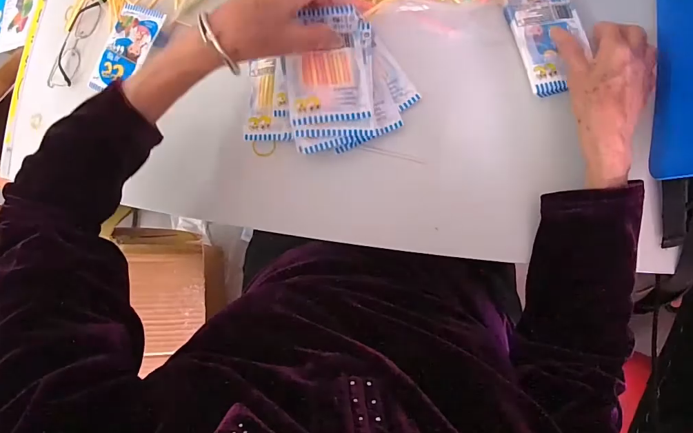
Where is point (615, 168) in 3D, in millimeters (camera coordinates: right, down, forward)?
(205, -31, 274)

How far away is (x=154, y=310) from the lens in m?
0.570

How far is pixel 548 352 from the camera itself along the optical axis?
30.5cm

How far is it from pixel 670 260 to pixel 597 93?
0.620 feet

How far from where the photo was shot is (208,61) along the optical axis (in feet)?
0.869

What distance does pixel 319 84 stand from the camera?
0.333 m

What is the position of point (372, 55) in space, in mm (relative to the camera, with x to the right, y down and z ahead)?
(23, -138, 347)

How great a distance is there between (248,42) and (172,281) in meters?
0.434

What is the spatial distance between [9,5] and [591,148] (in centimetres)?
124.6

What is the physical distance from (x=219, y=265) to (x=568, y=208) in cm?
90.1

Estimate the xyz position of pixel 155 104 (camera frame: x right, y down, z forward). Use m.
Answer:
(-0.136, -0.078, 0.272)

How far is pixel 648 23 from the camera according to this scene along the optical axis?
1.040ft

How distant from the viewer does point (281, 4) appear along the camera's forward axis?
0.268 m

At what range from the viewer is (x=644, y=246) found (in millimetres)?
319

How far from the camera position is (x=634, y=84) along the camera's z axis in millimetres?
265

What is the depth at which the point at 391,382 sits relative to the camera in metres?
0.252
